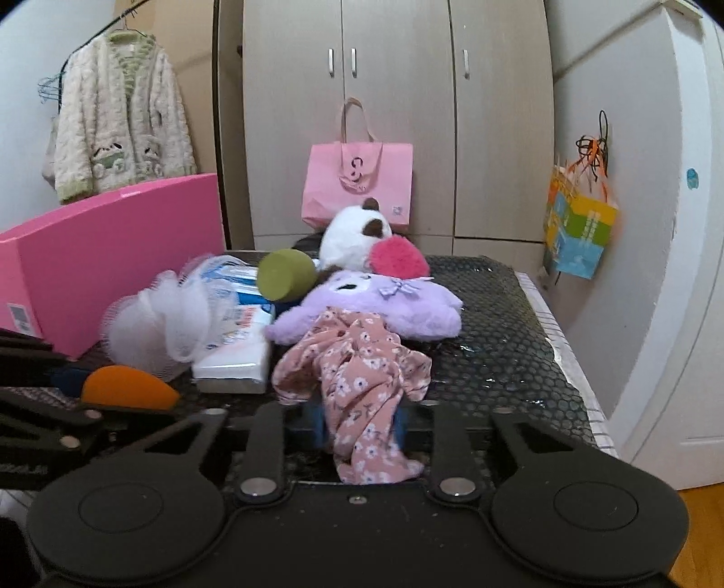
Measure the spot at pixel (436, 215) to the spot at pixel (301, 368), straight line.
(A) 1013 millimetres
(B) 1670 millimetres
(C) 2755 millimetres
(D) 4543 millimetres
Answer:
A
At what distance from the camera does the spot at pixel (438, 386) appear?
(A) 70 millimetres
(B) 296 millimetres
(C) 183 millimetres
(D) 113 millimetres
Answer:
C
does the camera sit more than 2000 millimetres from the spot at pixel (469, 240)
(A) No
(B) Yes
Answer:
A
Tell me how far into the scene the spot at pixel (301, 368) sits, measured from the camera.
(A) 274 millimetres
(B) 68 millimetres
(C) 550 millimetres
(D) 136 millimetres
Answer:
D
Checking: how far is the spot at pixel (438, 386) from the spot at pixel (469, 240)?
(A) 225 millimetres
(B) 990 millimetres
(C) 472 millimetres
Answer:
B
